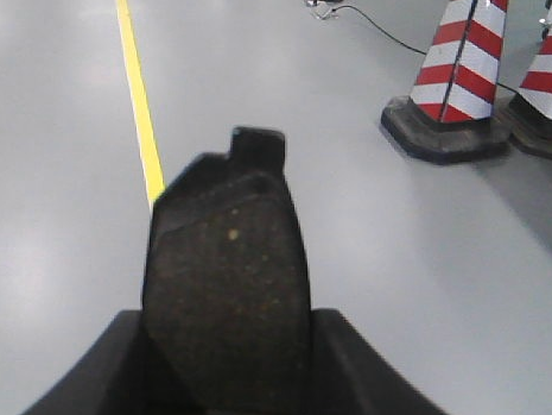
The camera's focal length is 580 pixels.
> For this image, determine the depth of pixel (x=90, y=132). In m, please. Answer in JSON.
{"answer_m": 1.978}
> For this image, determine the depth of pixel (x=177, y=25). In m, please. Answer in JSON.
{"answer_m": 2.734}
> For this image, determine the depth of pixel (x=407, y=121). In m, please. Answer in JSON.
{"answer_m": 2.041}
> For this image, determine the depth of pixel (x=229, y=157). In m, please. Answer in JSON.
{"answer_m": 0.142}
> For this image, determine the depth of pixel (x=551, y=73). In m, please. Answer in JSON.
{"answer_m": 2.016}
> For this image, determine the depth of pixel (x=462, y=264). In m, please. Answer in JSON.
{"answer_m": 1.601}
